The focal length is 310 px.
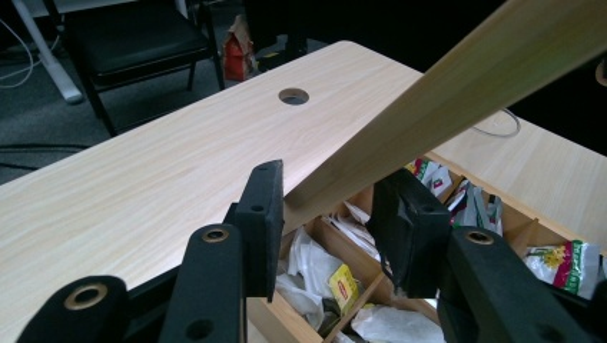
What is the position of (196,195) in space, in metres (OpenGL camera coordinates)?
(-0.121, -0.027, -0.352)

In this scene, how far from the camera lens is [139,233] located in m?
0.312

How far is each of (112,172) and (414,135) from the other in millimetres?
391

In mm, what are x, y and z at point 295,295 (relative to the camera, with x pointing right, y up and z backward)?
(-5, -83, -209)

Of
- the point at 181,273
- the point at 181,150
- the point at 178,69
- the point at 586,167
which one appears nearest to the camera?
the point at 181,273

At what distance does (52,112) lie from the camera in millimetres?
1363

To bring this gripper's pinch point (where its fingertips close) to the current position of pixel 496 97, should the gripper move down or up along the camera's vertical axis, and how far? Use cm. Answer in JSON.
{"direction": "up", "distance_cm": 1.9}

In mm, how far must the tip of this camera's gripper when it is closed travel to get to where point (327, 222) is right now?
142

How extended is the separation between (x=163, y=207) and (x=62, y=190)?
117 mm

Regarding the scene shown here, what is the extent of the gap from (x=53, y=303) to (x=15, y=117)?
175.7cm

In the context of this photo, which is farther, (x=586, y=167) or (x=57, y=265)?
(x=586, y=167)

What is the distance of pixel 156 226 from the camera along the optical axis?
0.320 m

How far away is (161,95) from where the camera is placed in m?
1.491

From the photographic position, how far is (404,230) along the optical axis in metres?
0.078

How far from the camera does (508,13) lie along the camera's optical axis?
0.137 ft

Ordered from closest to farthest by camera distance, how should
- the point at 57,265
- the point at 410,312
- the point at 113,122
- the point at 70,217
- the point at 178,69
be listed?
the point at 410,312
the point at 57,265
the point at 70,217
the point at 178,69
the point at 113,122

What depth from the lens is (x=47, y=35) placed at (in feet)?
5.436

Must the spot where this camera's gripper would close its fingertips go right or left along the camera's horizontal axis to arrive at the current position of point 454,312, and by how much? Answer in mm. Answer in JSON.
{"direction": "right", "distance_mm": 24}

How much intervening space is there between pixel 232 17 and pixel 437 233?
2.394 meters

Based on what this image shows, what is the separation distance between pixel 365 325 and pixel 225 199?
20.5 centimetres

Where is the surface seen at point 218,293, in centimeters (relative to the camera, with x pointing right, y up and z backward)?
(-1.5, -2.1, -5.3)

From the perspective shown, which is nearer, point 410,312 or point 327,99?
point 410,312

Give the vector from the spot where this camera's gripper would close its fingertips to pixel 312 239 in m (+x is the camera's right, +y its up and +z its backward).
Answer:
(-0.002, -0.050, -0.152)

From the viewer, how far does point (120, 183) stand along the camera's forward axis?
353 mm

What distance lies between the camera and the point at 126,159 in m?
0.380

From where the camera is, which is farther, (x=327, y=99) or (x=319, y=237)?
(x=327, y=99)

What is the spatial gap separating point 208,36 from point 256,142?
33.10 inches
